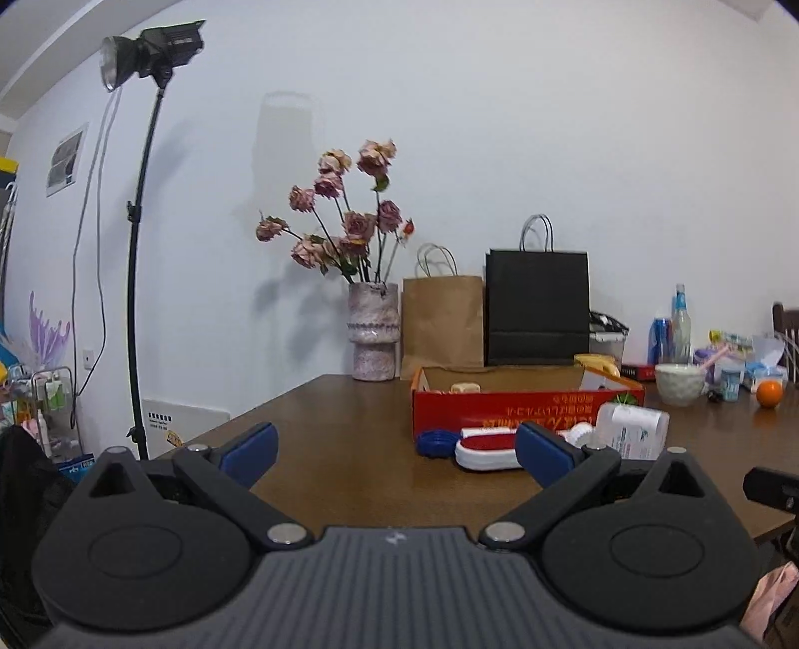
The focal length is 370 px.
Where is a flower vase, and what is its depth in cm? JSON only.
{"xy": [373, 325], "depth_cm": 89.7}
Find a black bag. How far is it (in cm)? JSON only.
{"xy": [537, 294], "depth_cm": 84.9}
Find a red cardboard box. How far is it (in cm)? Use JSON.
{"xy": [553, 397], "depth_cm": 44.6}
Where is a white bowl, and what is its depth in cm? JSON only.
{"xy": [680, 384], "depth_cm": 55.3}
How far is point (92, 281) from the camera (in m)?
1.196
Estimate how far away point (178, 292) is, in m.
1.120
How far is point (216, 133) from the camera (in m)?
1.075
